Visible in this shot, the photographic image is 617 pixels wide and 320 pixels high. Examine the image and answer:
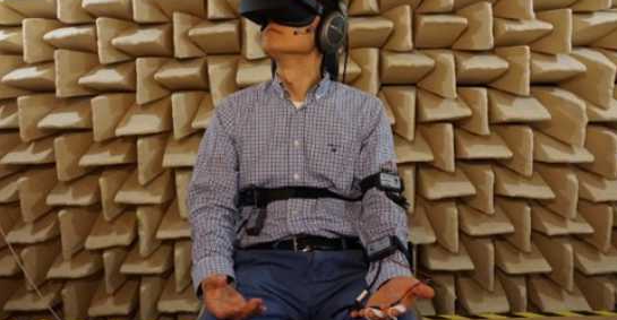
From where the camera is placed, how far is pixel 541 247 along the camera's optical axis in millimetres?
2133

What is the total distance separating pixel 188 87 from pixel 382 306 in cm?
120

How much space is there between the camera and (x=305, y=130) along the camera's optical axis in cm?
147

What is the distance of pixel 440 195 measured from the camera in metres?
1.97

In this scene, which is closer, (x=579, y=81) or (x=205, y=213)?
(x=205, y=213)

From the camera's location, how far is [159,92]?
200 centimetres

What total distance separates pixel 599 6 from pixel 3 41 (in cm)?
228

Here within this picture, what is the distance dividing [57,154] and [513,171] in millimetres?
1788

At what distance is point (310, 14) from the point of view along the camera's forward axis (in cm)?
141

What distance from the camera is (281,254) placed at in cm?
140

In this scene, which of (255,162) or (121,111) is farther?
(121,111)

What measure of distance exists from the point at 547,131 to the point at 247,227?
1.27 m

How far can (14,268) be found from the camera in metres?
2.13

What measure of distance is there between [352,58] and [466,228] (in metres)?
0.79

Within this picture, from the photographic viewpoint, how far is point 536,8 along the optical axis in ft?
6.59

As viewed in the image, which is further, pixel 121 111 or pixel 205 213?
pixel 121 111

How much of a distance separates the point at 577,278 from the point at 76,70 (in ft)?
7.23

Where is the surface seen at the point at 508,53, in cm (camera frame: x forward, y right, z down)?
(197, 75, -40)

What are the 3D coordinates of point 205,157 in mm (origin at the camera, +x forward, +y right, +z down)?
(1465, -292, -6)

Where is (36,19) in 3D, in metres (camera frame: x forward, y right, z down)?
(2.00, -1.06, -0.55)

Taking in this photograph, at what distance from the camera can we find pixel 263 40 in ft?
4.84
